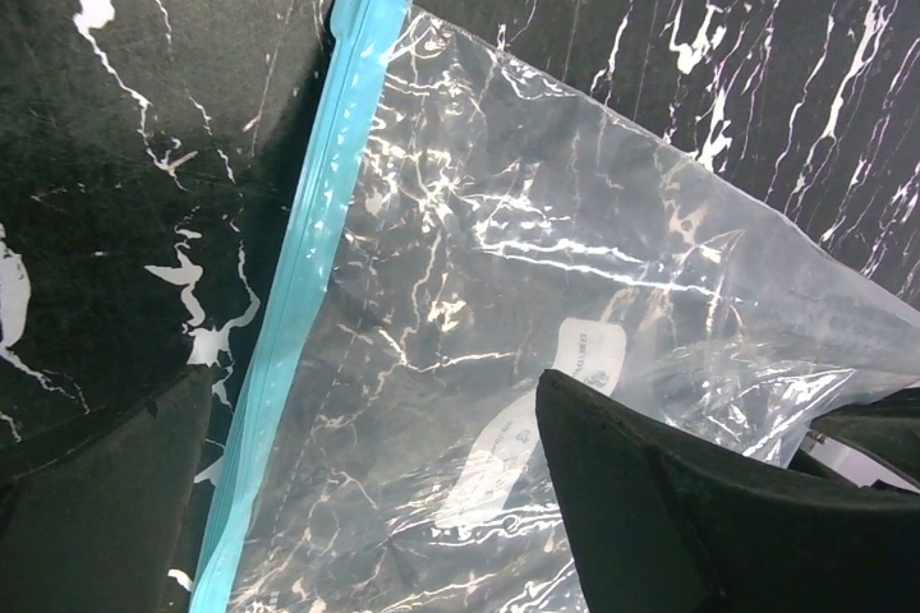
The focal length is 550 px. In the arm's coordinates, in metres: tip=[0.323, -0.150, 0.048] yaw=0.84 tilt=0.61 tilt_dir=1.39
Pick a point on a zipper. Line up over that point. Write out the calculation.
Zipper: pixel (309, 294)
Spot straight below the gripper: (321, 323)
Offset right in the picture ≈ -0.004 m
Offset up in the picture ≈ 0.012 m
Picture right, in the arm's axes = (cos(yaw), sin(yaw)) = (cos(0.84), sin(0.84)) = (0.667, 0.745)
Picture up, in the arm's axes = (-sin(yaw), cos(yaw)) = (-0.745, 0.667)
Move = offset right · picture right + offset up · picture up = -0.004 · (0.667, 0.745) + 0.012 · (-0.745, 0.667) = (-0.012, 0.005) m
Target = tip + move = (0.323, -0.150) + (-0.012, 0.005) = (0.311, -0.145) m
Length of the move = √((-0.012)² + 0.005²) = 0.013 m
Lined up before the move (within 0.02 m)? 0.013 < 0.02, so yes
